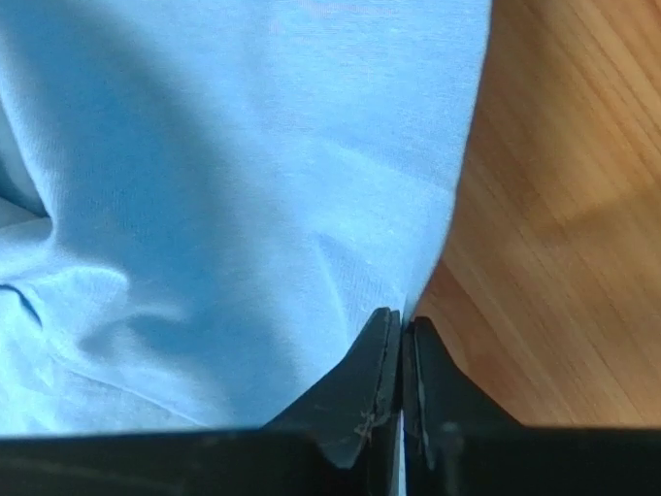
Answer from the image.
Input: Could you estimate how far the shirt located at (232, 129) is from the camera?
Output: 17.8 centimeters
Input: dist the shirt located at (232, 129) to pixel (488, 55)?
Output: 7.5 centimeters
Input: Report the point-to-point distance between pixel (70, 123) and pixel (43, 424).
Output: 13.3 centimeters
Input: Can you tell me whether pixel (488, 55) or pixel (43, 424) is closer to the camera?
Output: pixel (488, 55)
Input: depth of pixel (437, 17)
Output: 13.6 centimeters
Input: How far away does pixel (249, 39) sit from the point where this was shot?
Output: 16.2 centimeters
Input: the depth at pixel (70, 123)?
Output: 19.1 centimeters
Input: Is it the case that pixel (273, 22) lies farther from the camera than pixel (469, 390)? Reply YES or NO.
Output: YES
